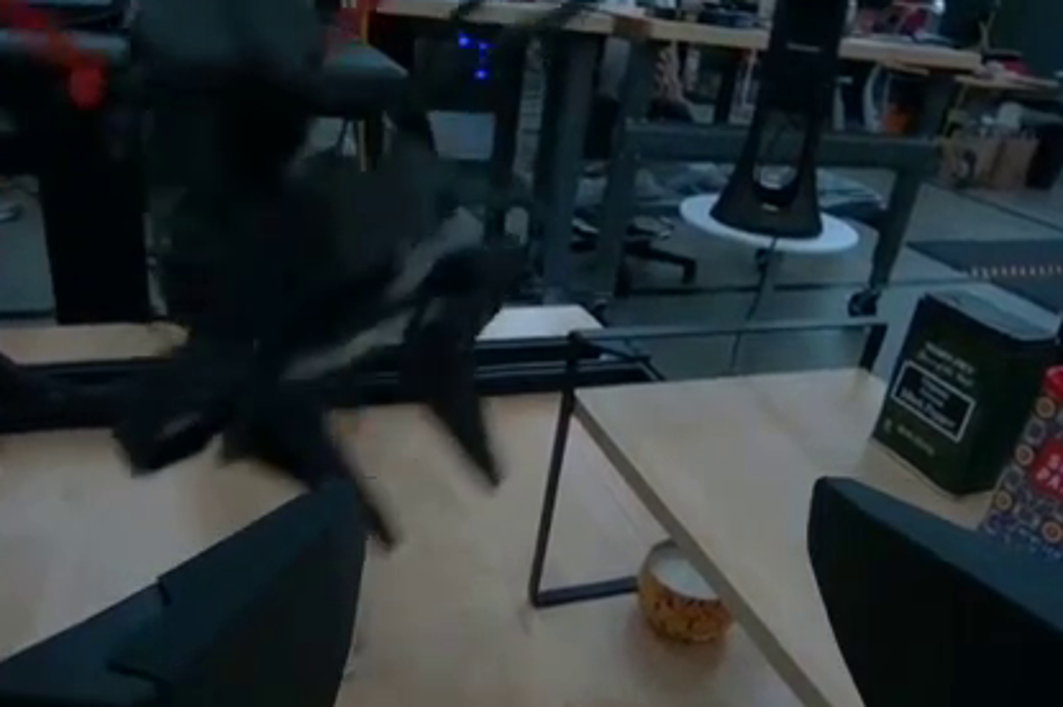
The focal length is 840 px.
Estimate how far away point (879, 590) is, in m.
0.089
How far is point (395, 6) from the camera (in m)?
2.134
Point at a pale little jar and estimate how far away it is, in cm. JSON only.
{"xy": [680, 595], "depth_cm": 47.8}
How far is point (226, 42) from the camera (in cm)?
27.8
